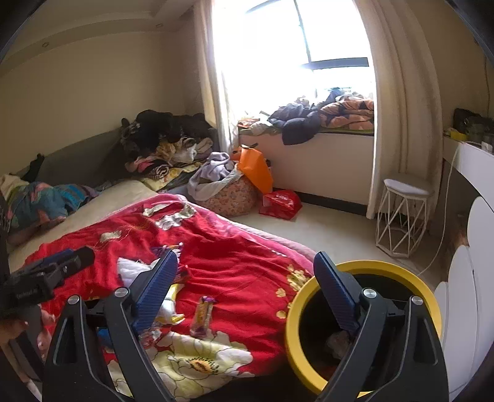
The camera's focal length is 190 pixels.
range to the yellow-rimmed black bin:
29 cm
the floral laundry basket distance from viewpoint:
159 cm
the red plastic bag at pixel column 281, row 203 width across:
35 cm
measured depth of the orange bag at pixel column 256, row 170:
161 cm
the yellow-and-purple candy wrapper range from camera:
25 cm
